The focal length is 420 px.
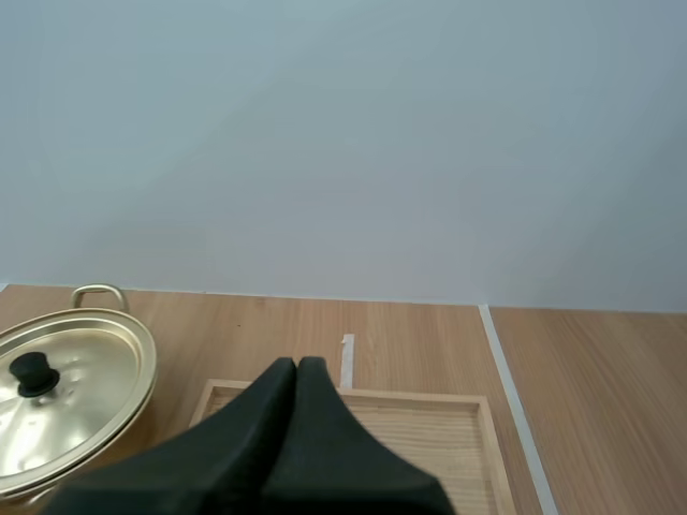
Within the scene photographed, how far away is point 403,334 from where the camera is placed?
0.472 m

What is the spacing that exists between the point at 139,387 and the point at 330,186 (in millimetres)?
251

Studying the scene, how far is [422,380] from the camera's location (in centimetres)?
42.0

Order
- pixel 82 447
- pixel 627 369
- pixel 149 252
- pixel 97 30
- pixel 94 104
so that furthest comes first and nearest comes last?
pixel 149 252
pixel 627 369
pixel 94 104
pixel 97 30
pixel 82 447

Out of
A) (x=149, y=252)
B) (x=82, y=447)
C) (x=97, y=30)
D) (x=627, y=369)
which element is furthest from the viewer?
(x=149, y=252)

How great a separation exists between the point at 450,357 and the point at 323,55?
1.053ft

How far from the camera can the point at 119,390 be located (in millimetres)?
324

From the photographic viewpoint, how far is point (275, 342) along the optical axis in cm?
46.1

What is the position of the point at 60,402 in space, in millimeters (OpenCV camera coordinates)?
(-214, 106, 309)

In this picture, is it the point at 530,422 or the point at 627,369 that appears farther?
the point at 627,369

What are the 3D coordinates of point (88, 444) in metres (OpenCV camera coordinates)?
(-0.177, 0.126, 0.283)

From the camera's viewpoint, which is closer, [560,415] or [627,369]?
[560,415]

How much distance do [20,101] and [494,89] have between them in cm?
43.8

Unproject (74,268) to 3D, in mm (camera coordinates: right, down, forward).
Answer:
(-339, 9, 514)

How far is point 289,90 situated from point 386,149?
0.105 meters

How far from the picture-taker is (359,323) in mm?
486

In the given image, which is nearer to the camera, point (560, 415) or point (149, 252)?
point (560, 415)

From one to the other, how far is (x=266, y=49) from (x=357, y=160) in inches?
4.99

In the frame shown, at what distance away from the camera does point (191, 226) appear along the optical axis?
0.468m

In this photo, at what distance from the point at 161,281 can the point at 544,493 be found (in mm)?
462

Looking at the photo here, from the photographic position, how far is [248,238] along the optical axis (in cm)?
47.3

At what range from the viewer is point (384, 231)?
0.457 meters

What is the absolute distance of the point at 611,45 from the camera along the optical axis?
0.337 meters
